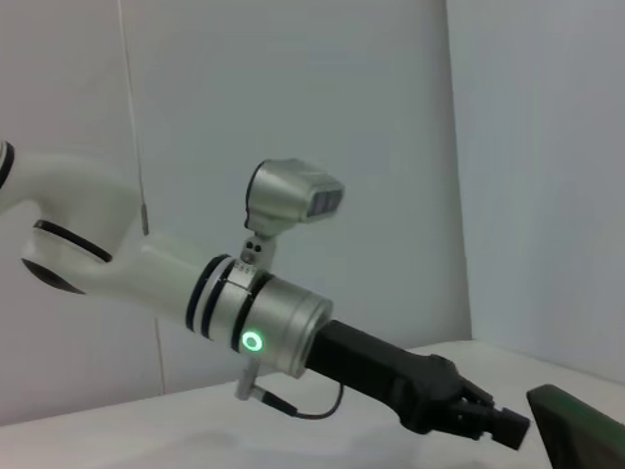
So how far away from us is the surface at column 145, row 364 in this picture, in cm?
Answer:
81.8
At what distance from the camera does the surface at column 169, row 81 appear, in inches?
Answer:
31.6
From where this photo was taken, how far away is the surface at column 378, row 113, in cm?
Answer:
90.0
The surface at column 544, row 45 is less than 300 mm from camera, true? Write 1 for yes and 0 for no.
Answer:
0
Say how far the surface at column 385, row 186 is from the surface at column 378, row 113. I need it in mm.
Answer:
85
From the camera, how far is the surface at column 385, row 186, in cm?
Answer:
91.4
